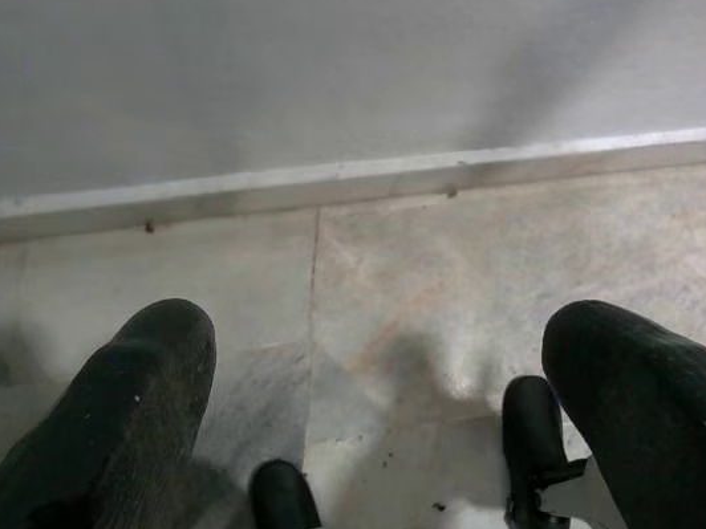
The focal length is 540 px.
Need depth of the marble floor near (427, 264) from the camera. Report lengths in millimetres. 694
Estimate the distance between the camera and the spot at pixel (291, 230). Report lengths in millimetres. 685
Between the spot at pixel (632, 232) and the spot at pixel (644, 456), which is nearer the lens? spot at pixel (644, 456)
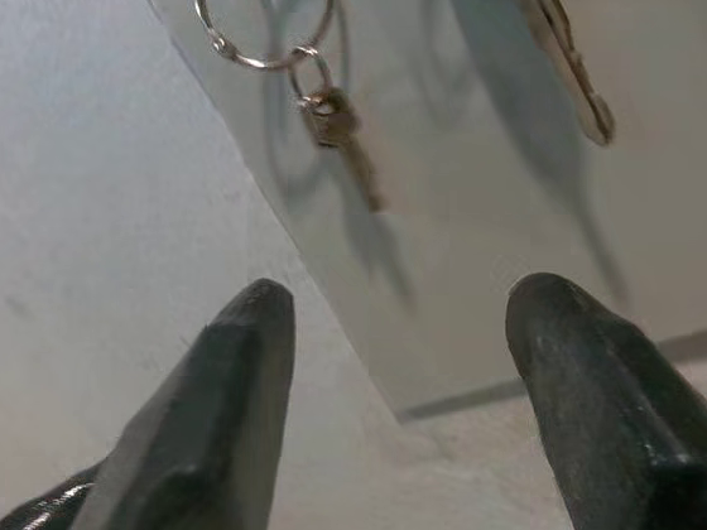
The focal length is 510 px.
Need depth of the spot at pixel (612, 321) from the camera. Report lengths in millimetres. 76
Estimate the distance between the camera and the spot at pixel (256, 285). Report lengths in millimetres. 98
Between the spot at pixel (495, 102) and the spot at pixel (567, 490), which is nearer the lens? spot at pixel (567, 490)
